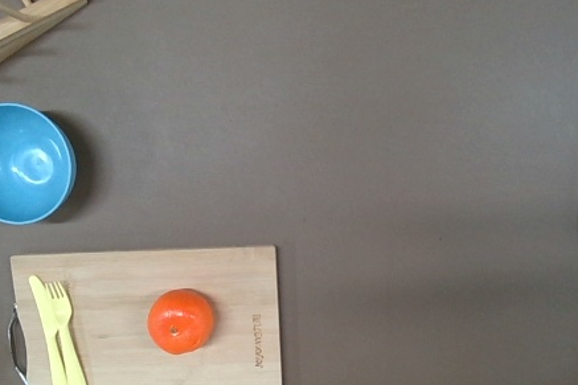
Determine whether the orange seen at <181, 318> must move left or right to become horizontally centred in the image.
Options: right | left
right
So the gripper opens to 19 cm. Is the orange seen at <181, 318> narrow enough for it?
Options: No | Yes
Yes
